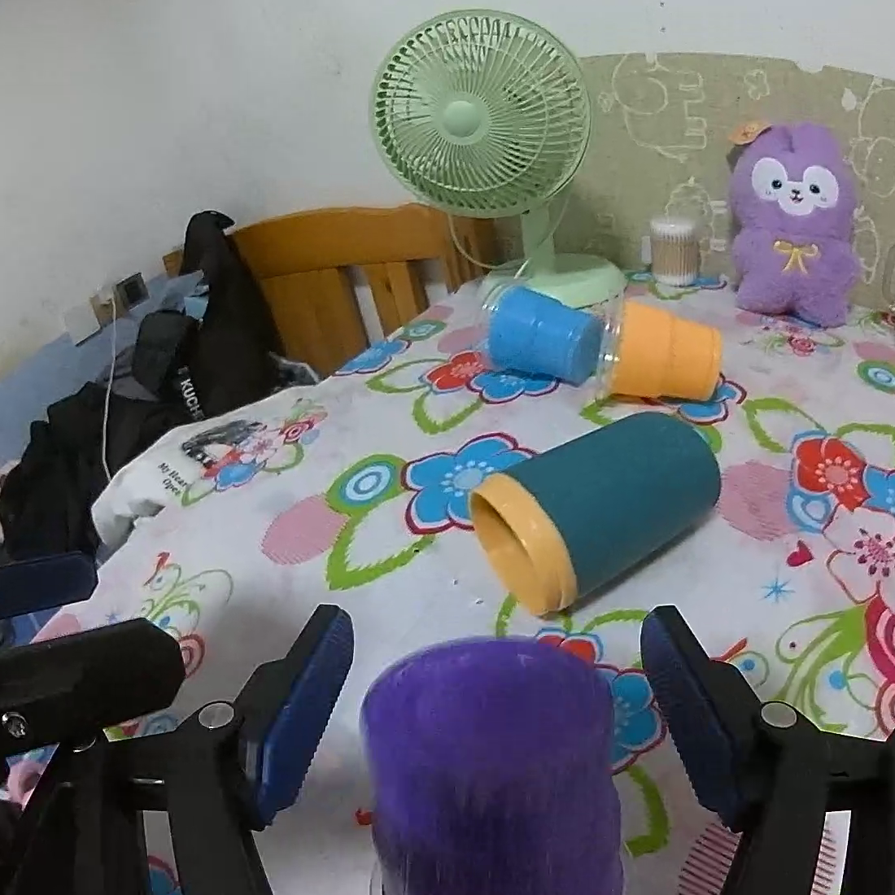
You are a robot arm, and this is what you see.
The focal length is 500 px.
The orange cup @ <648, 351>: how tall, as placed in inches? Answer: 2.5
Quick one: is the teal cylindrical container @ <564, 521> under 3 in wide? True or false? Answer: true
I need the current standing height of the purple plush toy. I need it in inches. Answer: 7.3
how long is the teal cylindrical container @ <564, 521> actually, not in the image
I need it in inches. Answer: 4.7
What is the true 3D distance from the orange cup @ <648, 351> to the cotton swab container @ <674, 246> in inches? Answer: 11.4
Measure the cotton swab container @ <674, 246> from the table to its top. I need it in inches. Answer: 2.8
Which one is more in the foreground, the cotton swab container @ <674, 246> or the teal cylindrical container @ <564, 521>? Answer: teal cylindrical container
